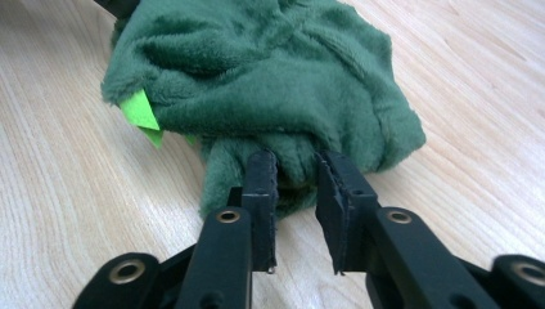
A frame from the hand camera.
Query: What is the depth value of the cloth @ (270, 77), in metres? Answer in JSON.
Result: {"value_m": 0.098}
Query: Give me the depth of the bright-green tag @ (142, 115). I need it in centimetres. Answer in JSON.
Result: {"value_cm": 10.6}
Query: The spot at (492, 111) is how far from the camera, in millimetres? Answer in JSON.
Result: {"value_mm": 205}
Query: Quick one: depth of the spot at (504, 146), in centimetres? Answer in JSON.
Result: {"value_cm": 18.9}
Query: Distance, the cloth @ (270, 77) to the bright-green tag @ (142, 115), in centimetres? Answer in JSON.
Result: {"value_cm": 5.1}
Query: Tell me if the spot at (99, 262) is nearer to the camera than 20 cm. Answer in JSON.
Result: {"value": true}
